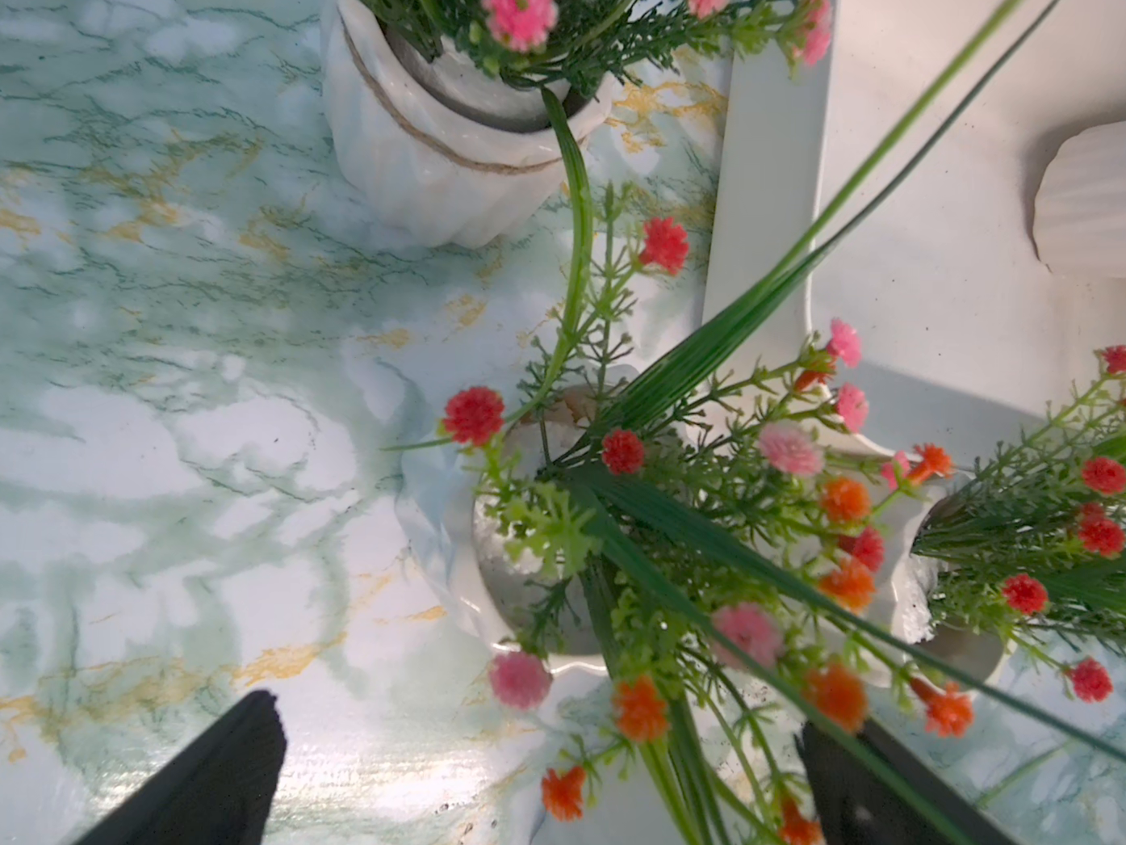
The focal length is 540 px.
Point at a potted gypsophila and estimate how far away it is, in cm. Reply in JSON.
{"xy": [1064, 551], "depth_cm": 17.3}
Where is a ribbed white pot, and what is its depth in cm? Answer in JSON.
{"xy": [1123, 201], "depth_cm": 32.0}
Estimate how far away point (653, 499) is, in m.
0.109
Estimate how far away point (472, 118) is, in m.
0.151
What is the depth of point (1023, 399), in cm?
36.7
